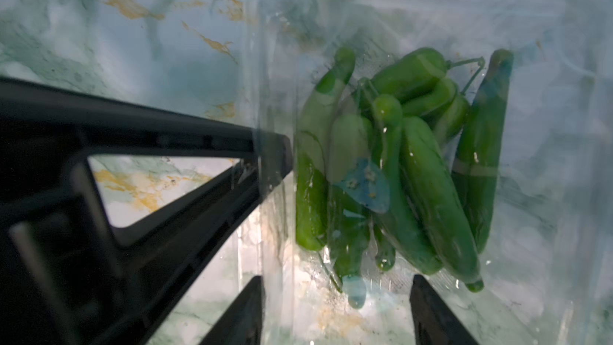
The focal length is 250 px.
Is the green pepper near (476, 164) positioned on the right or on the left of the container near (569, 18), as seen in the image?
left

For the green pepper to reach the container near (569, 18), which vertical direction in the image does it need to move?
up

